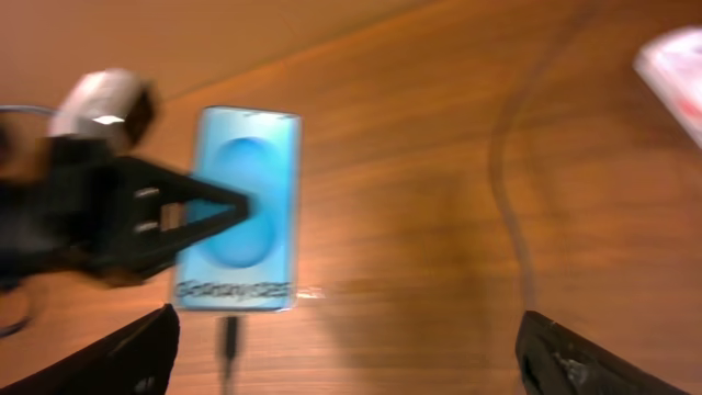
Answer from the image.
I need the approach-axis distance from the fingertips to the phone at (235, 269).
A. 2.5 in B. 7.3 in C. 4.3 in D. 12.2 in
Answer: C
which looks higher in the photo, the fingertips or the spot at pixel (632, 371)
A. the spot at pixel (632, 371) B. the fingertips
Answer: B
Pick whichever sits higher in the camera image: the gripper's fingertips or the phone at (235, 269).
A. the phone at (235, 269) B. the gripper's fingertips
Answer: A
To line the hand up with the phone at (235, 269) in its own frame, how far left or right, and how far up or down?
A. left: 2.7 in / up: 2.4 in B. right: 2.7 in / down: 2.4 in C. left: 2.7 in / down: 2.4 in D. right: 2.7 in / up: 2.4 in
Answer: C
